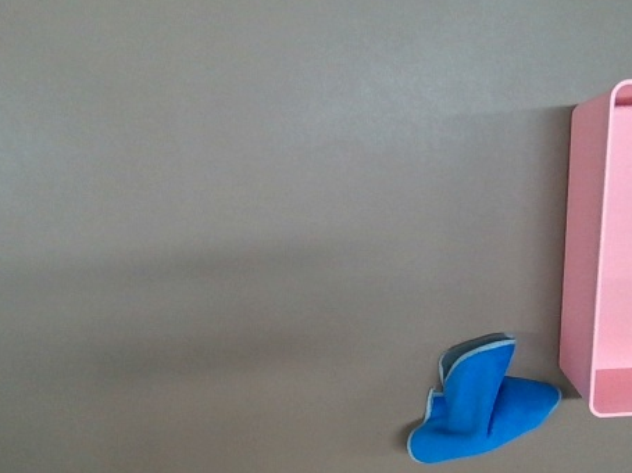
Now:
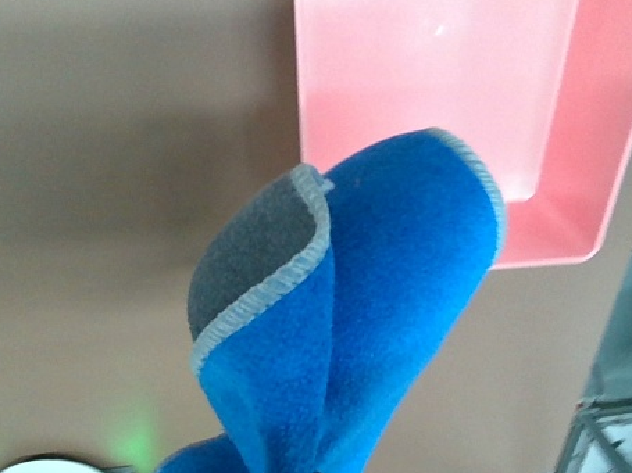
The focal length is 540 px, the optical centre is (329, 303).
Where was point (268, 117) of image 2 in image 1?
[539, 296]
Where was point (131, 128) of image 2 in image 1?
[443, 303]
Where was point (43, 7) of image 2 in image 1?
[406, 228]
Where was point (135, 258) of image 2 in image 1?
[424, 400]
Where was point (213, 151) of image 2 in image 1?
[496, 320]
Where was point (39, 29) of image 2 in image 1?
[399, 241]
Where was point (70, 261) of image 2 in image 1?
[376, 400]
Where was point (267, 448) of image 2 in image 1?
moved
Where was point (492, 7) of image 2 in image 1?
out of view
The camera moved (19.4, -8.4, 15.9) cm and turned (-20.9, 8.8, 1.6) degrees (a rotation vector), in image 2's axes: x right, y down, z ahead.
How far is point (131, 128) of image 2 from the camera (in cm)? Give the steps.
Match in image 1: (443, 303)
Lens distortion: small
Corrected for the turn = (443, 303) rotated by (20.9, -8.8, -1.6) degrees = (360, 96)
Disparity in x = 360 - 131 = 229 px
Pixels from centre = 360 - 329 = 31 px
Depth = (focal length * move right - pixels from centre * move ahead) / disparity = (540 * 19.4 - 31 * 15.9) / 229 = (10476 - 492.9) / 229 = 9983.1 / 229 = 43.6 cm
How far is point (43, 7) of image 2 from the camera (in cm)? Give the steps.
Match in image 1: (406, 228)
Lens distortion: small
Corrected for the turn = (406, 228) rotated by (20.9, -8.8, -1.6) degrees = (321, 6)
Disparity in x = 321 - 43 = 278 px
Pixels from centre = 321 - 329 = -8 px
Depth = (focal length * move right - pixels from centre * move ahead) / disparity = (540 * 19.4 - (-8) * 15.9) / 278 = (10476 - (-127.2)) / 278 = 10603.2 / 278 = 38.1 cm
